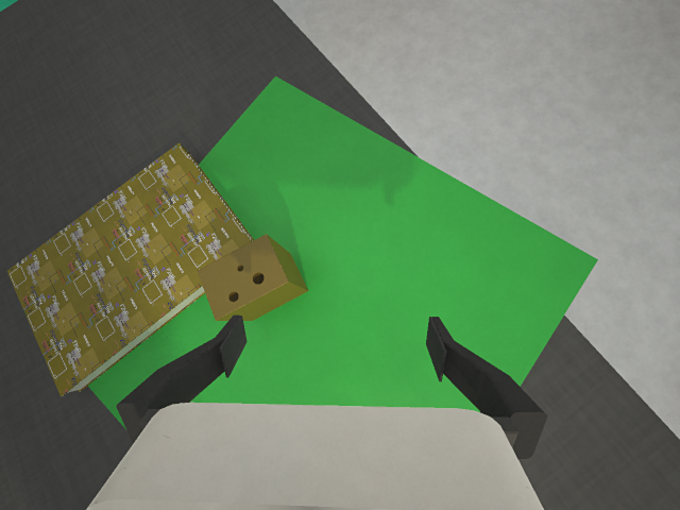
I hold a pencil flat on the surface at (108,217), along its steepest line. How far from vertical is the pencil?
90°.
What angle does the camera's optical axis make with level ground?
75°.
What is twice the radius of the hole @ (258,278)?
0.01 meters.
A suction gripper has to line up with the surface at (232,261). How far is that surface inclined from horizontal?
1°.
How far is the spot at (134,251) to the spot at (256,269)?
0.16 meters.
